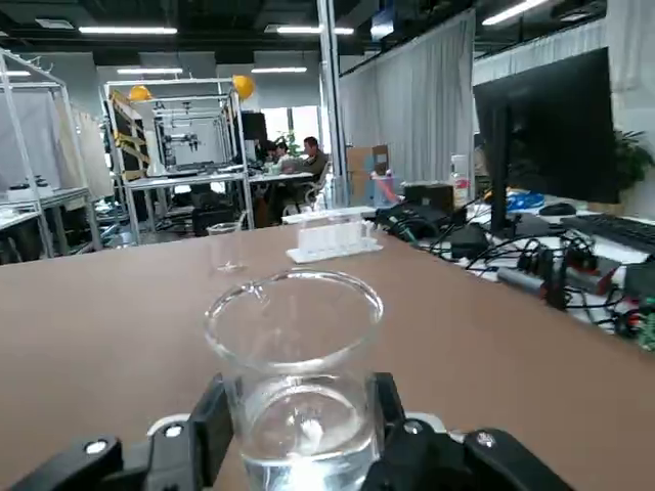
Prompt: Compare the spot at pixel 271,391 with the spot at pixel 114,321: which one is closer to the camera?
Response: Looks like the spot at pixel 271,391.

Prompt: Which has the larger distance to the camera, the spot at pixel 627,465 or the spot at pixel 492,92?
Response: My answer is the spot at pixel 492,92.

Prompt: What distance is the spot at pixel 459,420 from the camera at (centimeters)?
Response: The depth is 36.8cm.

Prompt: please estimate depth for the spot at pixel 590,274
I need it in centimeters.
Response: The spot at pixel 590,274 sits about 66.1cm away.

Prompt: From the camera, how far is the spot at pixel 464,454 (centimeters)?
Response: 10.1cm or so.

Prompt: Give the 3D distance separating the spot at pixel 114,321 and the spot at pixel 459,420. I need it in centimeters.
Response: About 56.9cm apart.

